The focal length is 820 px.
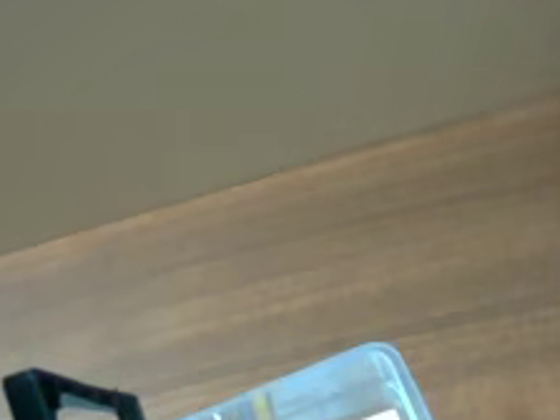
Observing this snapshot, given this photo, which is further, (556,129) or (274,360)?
(556,129)

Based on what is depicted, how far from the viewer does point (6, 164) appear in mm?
796

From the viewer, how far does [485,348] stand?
0.588m

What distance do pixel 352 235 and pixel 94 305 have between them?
0.255 m

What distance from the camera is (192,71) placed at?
729mm

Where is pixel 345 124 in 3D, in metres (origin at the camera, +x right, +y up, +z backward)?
(0.063, 0.080, -0.775)

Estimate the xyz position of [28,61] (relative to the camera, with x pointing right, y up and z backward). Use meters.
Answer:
(-0.217, 0.128, -0.719)

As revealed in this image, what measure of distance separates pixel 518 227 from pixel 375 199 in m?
0.138

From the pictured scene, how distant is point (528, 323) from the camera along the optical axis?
589 mm

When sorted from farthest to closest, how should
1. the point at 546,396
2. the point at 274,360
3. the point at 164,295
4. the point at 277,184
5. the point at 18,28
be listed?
the point at 277,184
the point at 164,295
the point at 18,28
the point at 274,360
the point at 546,396

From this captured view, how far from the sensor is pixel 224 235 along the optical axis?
2.553 ft

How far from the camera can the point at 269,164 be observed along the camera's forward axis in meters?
0.805

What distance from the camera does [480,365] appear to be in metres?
0.579

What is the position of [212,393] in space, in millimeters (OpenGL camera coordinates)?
(-53, -146, -646)

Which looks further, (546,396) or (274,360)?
(274,360)

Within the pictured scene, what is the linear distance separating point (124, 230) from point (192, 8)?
0.253 meters

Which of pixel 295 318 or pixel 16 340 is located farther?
pixel 16 340

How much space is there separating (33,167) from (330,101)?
29.3 cm

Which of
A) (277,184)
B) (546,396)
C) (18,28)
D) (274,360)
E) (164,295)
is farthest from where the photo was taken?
(277,184)

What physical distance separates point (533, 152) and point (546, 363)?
0.723 ft

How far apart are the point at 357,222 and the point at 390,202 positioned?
35 millimetres

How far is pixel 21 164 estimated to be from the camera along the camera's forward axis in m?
0.796

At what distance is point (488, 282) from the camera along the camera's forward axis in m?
0.628
